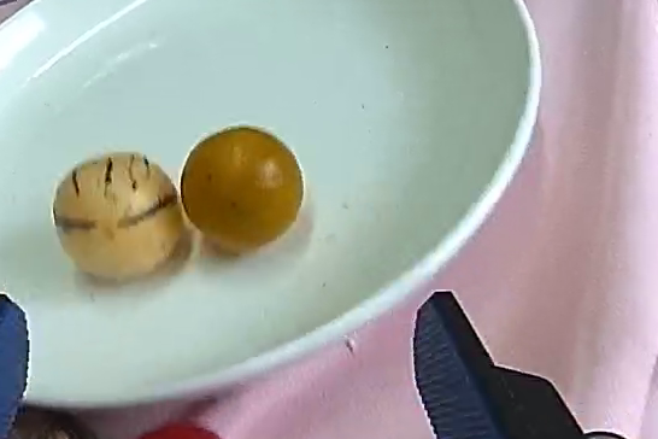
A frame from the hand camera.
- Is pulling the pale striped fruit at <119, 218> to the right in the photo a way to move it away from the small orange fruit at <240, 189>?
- no
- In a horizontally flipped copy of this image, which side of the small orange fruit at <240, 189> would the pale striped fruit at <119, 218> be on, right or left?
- right
